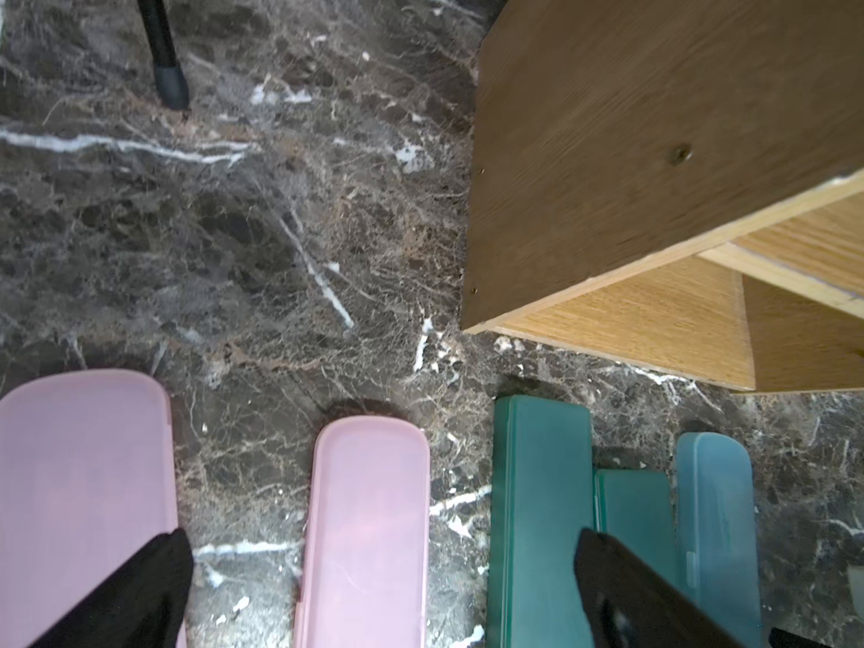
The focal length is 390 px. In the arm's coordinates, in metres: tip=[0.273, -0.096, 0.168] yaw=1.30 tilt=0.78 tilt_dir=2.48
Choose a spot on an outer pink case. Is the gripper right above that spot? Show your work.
Outer pink case: at (359, 625)
Spot straight below the gripper: (301, 482)
Error right in the picture ≈ 0.033 m
Error up in the picture ≈ -0.072 m
Picture right, in the arm's axes = (cos(yaw), sin(yaw)) = (cos(1.30), sin(1.30)) = (0.267, 0.964)
Picture up, in the arm's axes = (-sin(yaw), cos(yaw)) = (-0.964, 0.267)
Move = error right × picture right + error up × picture up = 0.033 × (0.267, 0.964) + (-0.072) × (-0.964, 0.267) = (0.078, 0.013) m
Target = tip + move = (0.273, -0.096) + (0.078, 0.013) = (0.351, -0.083) m
Length of the move = √(0.078² + 0.013²) = 0.079 m
Lined up (within 0.02 m)? 0.079 ≥ 0.02, so no
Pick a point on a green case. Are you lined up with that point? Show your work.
Green case: at (543, 473)
Spot straight below the gripper: (301, 482)
Error right in the picture ≈ 0.159 m
Error up in the picture ≈ 0.002 m
Picture right, in the arm's axes = (cos(yaw), sin(yaw)) = (cos(1.30), sin(1.30)) = (0.267, 0.964)
Picture up, in the arm's axes = (-sin(yaw), cos(yaw)) = (-0.964, 0.267)
Move = error right × picture right + error up × picture up = 0.159 × (0.267, 0.964) + 0.002 × (-0.964, 0.267) = (0.041, 0.154) m
Target = tip + move = (0.273, -0.096) + (0.041, 0.154) = (0.314, 0.058) m
Length of the move = √(0.041² + 0.154²) = 0.159 m
Lined up (within 0.02 m)? 0.159 ≥ 0.02, so no
